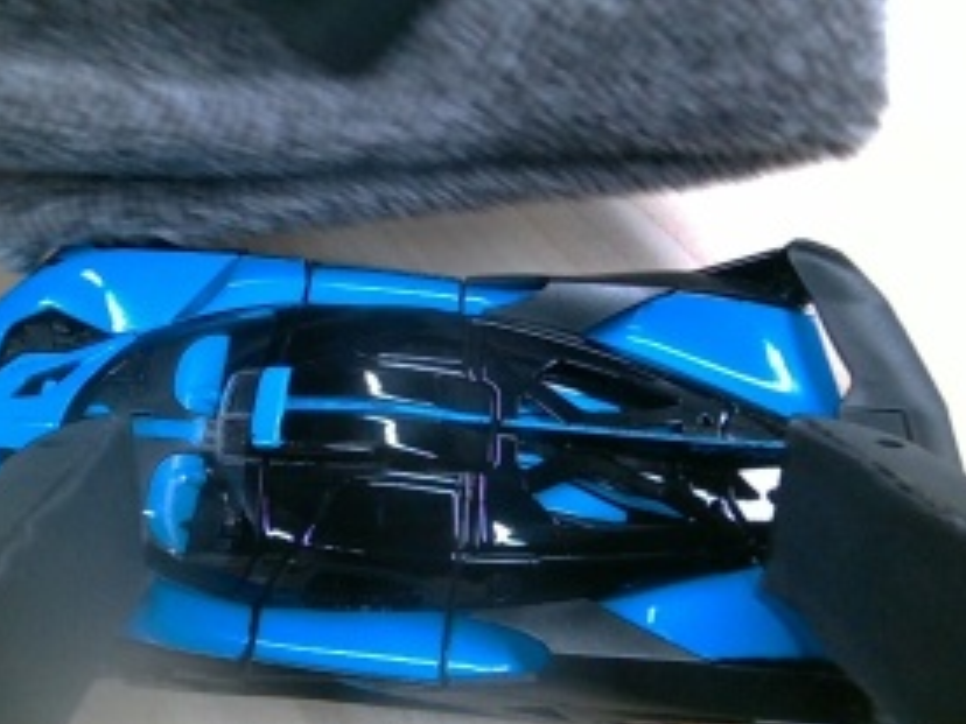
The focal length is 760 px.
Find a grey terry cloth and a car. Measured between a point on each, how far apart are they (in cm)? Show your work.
Grey terry cloth: at (127, 120), depth ≈ 11.2 cm
Car: at (463, 459), depth ≈ 9.4 cm
Offset in the image plane ≈ 6.8 cm
Depth offset = 11.2 − 9.4 = 1.8 cm
Straight-line distance = √(offset in the image plane² + depth offset²) = √(6.8² + 1.8²) = 7.0 cm
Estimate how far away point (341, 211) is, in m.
0.12
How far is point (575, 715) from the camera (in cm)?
9.6
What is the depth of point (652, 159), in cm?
11.3
